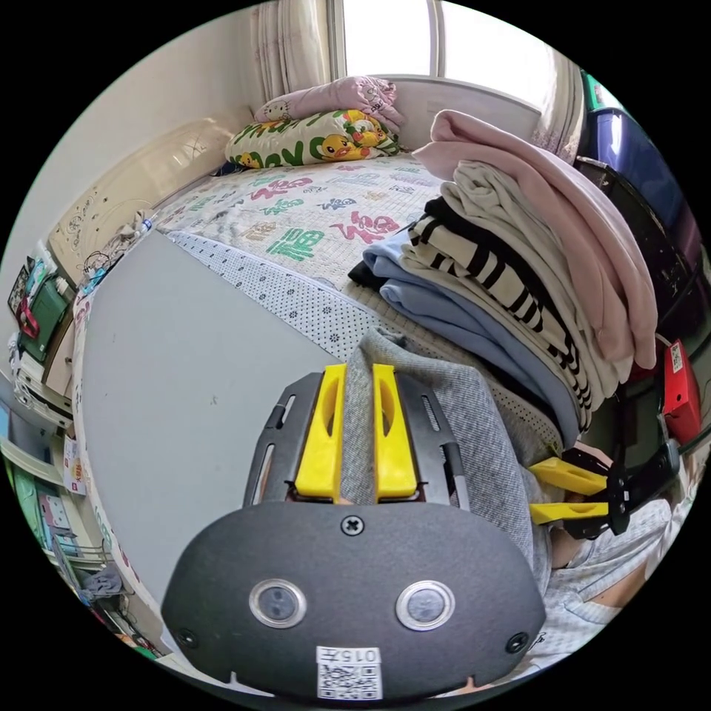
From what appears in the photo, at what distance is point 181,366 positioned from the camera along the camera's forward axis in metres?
0.36

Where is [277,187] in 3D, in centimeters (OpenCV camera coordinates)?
(-46.4, -101.2, 88.8)

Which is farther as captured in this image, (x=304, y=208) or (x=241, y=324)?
(x=304, y=208)

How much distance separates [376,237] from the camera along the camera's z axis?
0.55m

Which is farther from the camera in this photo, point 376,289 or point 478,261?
point 376,289

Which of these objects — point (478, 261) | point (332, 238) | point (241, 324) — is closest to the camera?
point (478, 261)

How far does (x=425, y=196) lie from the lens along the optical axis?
711 mm

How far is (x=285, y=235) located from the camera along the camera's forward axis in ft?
1.93

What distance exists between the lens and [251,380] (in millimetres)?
332

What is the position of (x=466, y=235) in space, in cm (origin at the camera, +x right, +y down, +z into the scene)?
(18.1, -21.1, 28.0)

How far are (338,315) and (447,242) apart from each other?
9.55 inches

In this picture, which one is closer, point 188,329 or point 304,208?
point 188,329

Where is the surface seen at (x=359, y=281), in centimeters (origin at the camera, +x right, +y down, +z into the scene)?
(0.4, -18.5, 45.5)

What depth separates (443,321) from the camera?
37.8cm

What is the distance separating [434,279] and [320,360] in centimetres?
25.2

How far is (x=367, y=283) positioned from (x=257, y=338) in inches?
10.39

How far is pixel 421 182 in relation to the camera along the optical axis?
0.82 metres

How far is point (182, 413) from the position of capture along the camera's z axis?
0.31 metres

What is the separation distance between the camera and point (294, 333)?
37.8 cm

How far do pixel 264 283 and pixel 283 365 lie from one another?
260 millimetres

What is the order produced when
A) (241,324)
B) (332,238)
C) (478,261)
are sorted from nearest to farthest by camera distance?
(478,261)
(241,324)
(332,238)

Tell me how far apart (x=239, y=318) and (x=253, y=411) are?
222mm

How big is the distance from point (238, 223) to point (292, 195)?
0.30 metres
